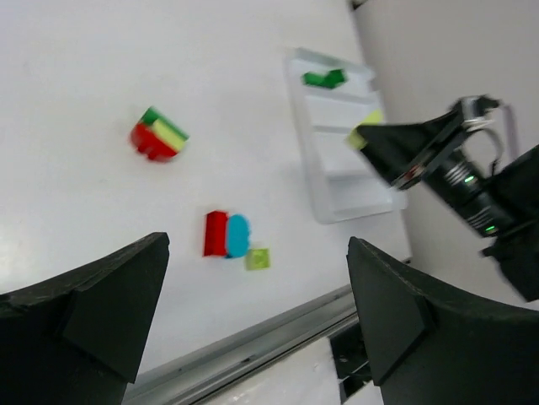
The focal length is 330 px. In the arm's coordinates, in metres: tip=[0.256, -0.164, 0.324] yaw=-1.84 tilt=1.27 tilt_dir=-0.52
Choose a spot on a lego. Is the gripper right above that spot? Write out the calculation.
Lego: at (217, 218)
Where the gripper would land: (97, 280)
Gap right in the picture ≈ 0.135 m
Gap up in the picture ≈ 0.091 m
Picture right, in the arm's axes = (cos(yaw), sin(yaw)) = (cos(-1.84), sin(-1.84)) = (-0.266, -0.964)
Picture up, in the arm's axes = (-sin(yaw), cos(yaw)) = (0.964, -0.266)
Move = gap right · picture right + gap up · picture up = 0.135 · (-0.266, -0.964) + 0.091 · (0.964, -0.266) = (0.052, -0.154) m
Target = tip + move = (0.256, -0.164) + (0.052, -0.154) = (0.308, -0.318) m
Distance to move = √(0.052² + (-0.154)²) = 0.163 m
Lined up (within 0.02 m)? 0.163 ≥ 0.02, so no
